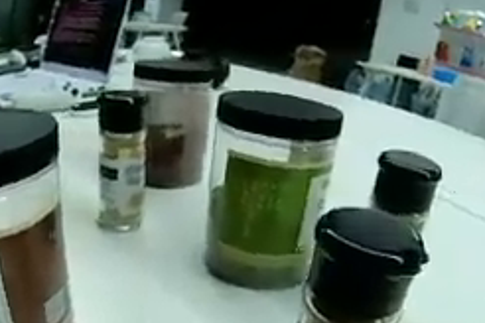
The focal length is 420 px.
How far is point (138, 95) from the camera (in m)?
0.30
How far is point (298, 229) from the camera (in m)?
0.27
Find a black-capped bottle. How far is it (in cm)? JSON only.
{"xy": [405, 188], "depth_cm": 23.0}
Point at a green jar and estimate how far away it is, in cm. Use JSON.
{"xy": [277, 188], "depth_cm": 25.0}
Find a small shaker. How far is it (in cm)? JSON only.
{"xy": [119, 160], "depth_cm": 29.7}
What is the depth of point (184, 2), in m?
4.82
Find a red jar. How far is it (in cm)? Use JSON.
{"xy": [174, 119], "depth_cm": 39.5}
